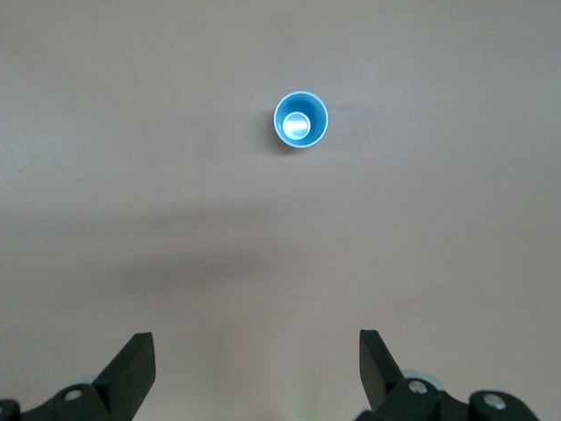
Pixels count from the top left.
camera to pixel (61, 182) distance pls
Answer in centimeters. 61.9 centimetres
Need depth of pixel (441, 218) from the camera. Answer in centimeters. 63.4 centimetres
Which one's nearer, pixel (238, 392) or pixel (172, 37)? pixel (172, 37)
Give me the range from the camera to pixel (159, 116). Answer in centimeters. 60.3 centimetres
